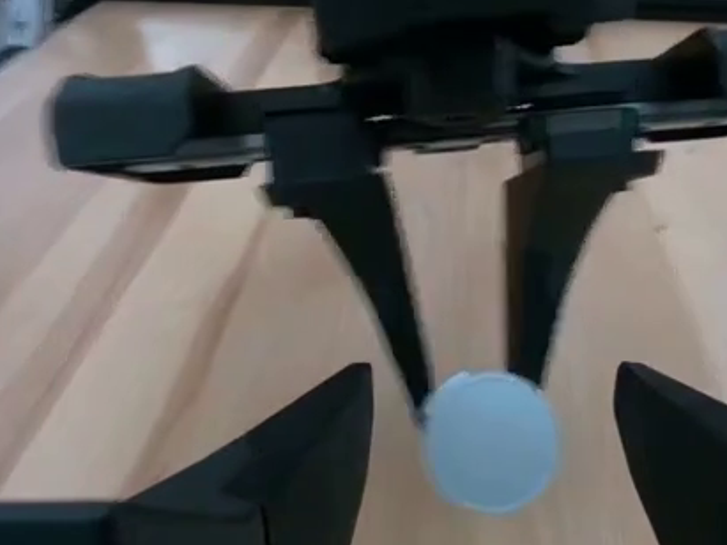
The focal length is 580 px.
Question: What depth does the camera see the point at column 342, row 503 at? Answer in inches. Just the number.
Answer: 3.3

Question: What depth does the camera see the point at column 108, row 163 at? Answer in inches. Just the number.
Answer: 5.2

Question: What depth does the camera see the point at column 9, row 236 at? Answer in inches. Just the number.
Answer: 11.2

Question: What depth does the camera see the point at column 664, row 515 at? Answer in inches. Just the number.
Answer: 3.2

